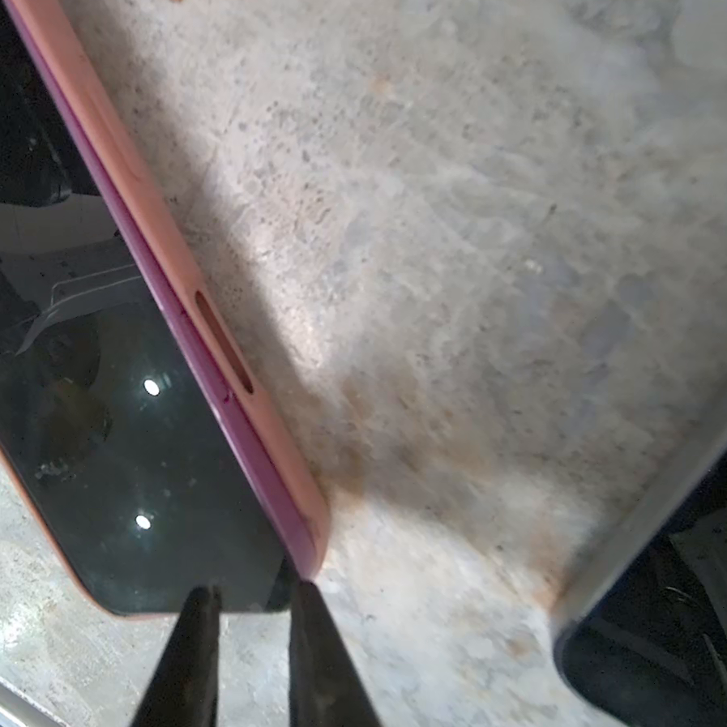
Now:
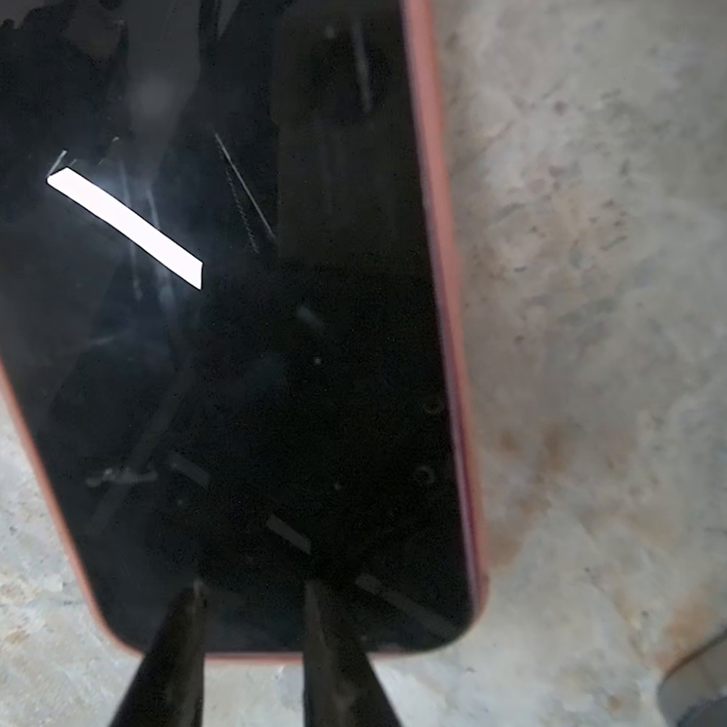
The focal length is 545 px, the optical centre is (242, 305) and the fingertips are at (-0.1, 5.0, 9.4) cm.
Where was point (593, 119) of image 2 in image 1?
[268, 128]
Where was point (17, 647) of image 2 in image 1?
[52, 614]
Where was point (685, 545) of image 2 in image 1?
[503, 472]
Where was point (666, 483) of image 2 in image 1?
[458, 414]
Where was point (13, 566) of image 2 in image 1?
[32, 547]
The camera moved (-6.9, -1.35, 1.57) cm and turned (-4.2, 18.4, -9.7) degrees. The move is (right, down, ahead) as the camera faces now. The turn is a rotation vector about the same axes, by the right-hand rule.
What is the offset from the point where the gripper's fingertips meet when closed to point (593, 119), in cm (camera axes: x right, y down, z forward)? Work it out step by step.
Same point in image 1: (268, 128)
Lens distortion: small
Corrected for the turn = (268, 128) rotated by (4.2, -18.4, 9.7) degrees = (124, 69)
Shift in x = 124 - 593 = -469 px
Pixels from centre = 124 - 242 = -118 px
Depth = (focal length · move right - pixels from centre · move ahead) / shift = (545 · (-6.9) - (-118) · 1.57) / (-469) = (-3760.5 - (-185.26)) / (-469) = -3575.24 / (-469) = 7.6 cm
Right of the camera ≈ 4.9 cm
Down from the camera ≈ -2.4 cm
From the fingertips = (right, down, depth) - fingertips = (4.9, -2.4, 7.6) - (-0.1, 5.0, 9.4) = (5.0, -7.4, -1.8) cm
Between the fingers? no
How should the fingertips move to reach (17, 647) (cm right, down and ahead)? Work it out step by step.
Same point in image 1: (52, 614)
Lens distortion: small
Corrected for the turn = (52, 614) rotated by (4.2, -18.4, 9.7) degrees = (-223, 562)
Shift in x = -223 - 17 = -240 px
Pixels from centre = -223 - 242 = -465 px
Depth = (focal length · move right - pixels from centre · move ahead) / shift = (545 · (-6.9) - (-465) · 1.57) / (-240) = (-3760.5 - (-730.05)) / (-240) = -3030.45 / (-240) = 12.6 cm
Right of the camera ≈ -5.2 cm
Down from the camera ≈ 7.3 cm
From the fingertips = (right, down, depth) - fingertips = (-5.2, 7.3, 12.6) - (-0.1, 5.0, 9.4) = (-5.1, 2.3, 3.2) cm
Between the fingers? no
